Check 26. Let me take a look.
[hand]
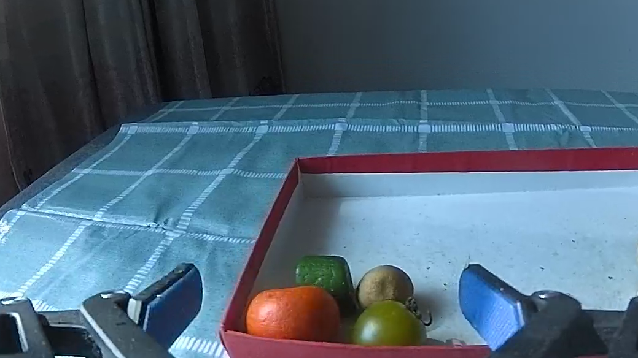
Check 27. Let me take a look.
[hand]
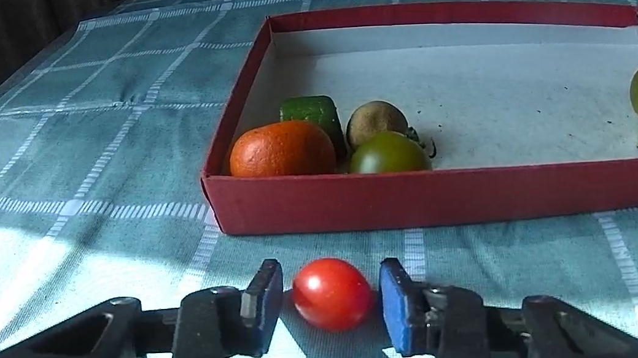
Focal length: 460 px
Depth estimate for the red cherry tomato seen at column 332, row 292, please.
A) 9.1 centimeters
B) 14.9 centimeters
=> B) 14.9 centimeters
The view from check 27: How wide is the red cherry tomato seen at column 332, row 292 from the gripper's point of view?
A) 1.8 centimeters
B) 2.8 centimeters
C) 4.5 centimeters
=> B) 2.8 centimeters
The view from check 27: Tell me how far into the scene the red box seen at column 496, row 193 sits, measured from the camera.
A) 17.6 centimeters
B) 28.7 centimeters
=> A) 17.6 centimeters
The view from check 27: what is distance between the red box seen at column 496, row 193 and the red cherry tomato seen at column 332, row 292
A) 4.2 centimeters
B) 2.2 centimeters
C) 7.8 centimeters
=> C) 7.8 centimeters
